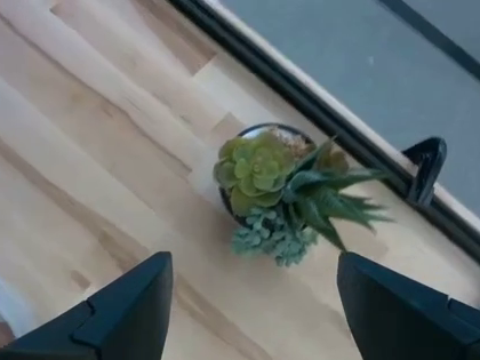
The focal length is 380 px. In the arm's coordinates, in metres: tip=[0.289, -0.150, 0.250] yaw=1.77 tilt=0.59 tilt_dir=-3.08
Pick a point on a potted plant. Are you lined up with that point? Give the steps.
Potted plant: pixel (289, 193)
Going straight down, the gripper lands at: (216, 281)
Gap right in the image ≈ 0.051 m
Gap up in the image ≈ 0.067 m
Image right, in the arm's axes = (cos(yaw), sin(yaw)) = (cos(1.77), sin(1.77)) = (-0.198, 0.980)
Image up, in the arm's axes = (-sin(yaw), cos(yaw)) = (-0.980, -0.198)
Move = gap right × image right + gap up × image up = 0.051 × (-0.198, 0.980) + 0.067 × (-0.980, -0.198) = (-0.076, 0.037) m
New position = tip + move = (0.289, -0.150) + (-0.076, 0.037) = (0.213, -0.113) m
Length of the move = √((-0.076)² + 0.037²) = 0.085 m
Lined up (within 0.02 m)? 0.085 ≥ 0.02, so no
